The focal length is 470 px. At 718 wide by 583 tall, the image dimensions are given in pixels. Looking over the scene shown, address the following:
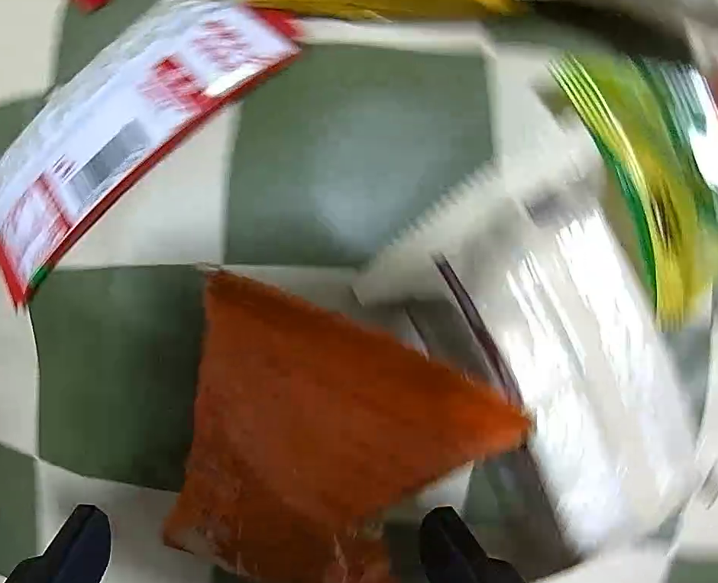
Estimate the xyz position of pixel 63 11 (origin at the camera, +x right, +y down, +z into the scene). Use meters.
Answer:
(-0.130, -0.148, 0.170)

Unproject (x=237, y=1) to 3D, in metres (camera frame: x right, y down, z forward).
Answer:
(-0.043, -0.126, 0.169)

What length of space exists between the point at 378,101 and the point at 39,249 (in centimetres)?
15.3

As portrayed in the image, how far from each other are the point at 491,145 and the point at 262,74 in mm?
88

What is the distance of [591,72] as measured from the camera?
15.6 centimetres

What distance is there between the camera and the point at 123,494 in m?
0.180

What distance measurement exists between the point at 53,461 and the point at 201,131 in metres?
0.168

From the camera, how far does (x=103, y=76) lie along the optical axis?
0.555 ft

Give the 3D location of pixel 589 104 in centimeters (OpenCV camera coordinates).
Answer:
(9.1, -7.5, 15.7)

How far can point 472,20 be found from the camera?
16.1 centimetres

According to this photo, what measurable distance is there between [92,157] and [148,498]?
0.500 ft

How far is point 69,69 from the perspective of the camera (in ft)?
0.555

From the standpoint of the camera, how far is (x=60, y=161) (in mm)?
171

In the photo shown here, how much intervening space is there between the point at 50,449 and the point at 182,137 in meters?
0.158

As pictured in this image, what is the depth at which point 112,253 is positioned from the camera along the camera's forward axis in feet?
0.562

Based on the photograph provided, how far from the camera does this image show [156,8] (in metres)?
0.169

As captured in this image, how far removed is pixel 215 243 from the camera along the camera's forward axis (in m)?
0.169

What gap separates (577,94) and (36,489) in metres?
0.303
